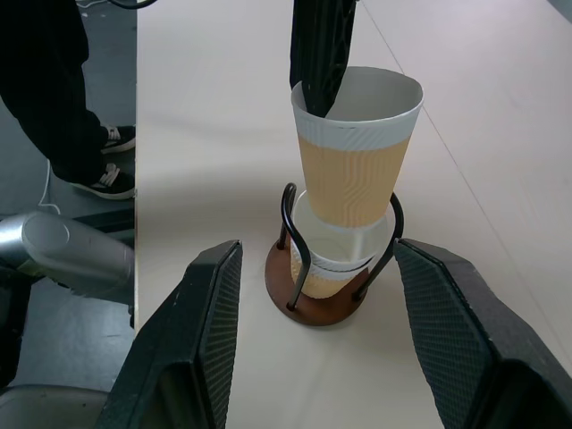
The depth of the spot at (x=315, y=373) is 0.309 meters.
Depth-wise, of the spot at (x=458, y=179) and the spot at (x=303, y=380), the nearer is the spot at (x=303, y=380).
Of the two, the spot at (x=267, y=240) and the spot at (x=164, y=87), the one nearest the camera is the spot at (x=267, y=240).
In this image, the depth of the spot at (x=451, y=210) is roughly 0.412 meters.
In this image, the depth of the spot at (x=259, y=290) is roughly 0.345 meters.
